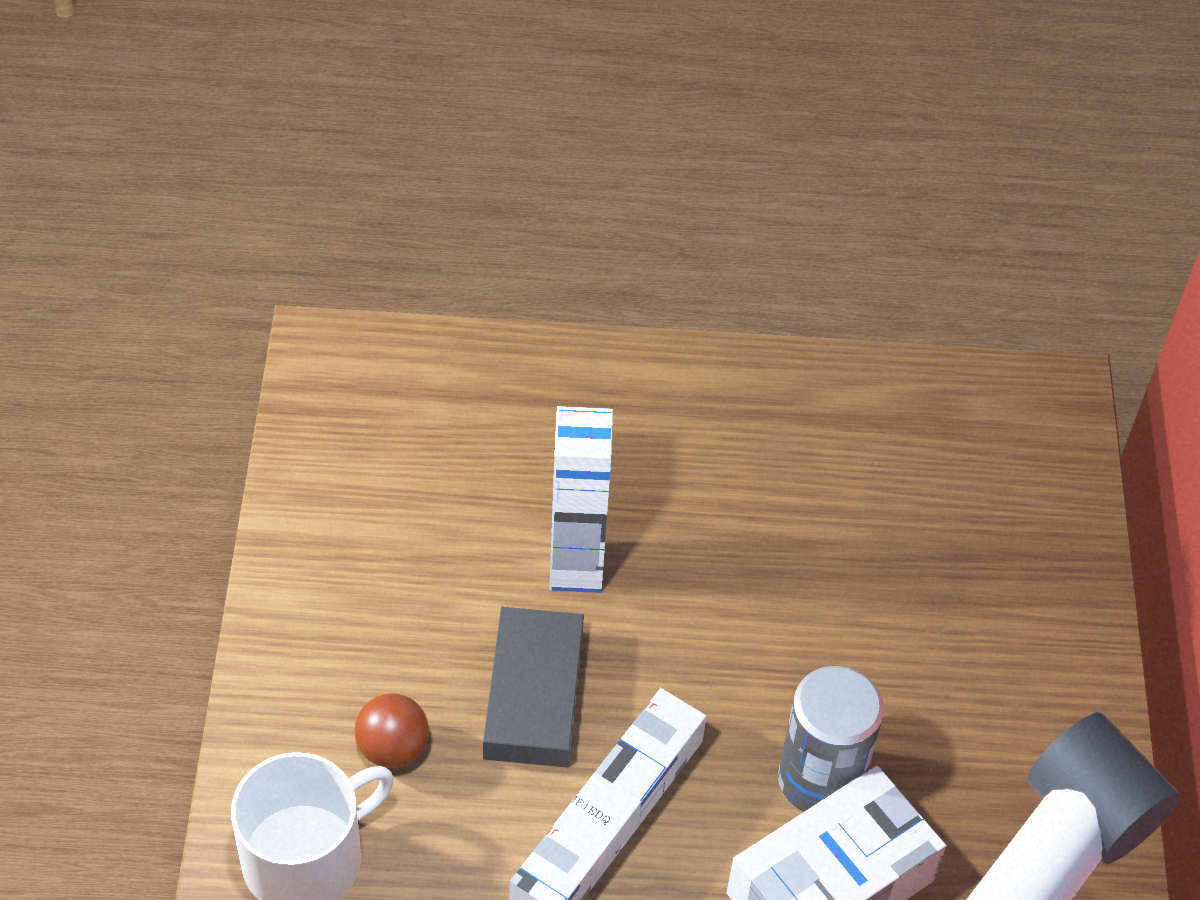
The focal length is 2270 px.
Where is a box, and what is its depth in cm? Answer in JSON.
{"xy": [843, 849], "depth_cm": 165.2}
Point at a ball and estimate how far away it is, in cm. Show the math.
Pixel: (391, 730)
Opposite edges: (354, 730), (428, 730)
Apparent size = 428 - 354 = 74 px
Real size ≈ 5.6 cm
Depth = focal length * real size / apparent size = 2270 * 5.6 / 74 = 171.8 cm
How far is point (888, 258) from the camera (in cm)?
317.1
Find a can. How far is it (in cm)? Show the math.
Pixel: (829, 734)
Opposite edges: (787, 731), (873, 750)
Apparent size = sqrt((873 - 787)^2 + (750 - 731)^2) = 88 px
Real size ≈ 6.4 cm
Depth = focal length * real size / apparent size = 2270 * 6.4 / 88 = 165.1 cm
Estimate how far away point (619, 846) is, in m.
1.701
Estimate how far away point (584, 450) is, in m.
1.697
